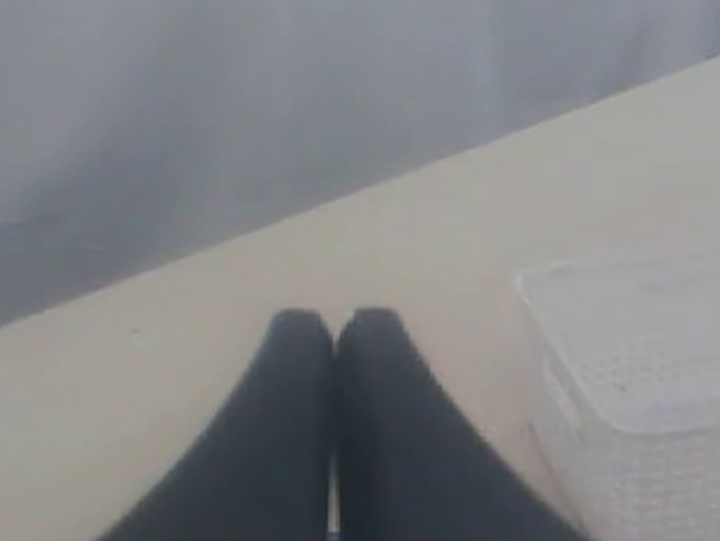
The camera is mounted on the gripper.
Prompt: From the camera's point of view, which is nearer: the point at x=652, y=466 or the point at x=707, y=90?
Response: The point at x=652, y=466.

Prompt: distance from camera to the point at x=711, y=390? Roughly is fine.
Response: 0.66m.

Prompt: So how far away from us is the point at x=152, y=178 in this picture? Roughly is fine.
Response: 1.11m.

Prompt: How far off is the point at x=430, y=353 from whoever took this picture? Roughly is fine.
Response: 0.70m.

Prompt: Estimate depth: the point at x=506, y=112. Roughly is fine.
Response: 1.32m.

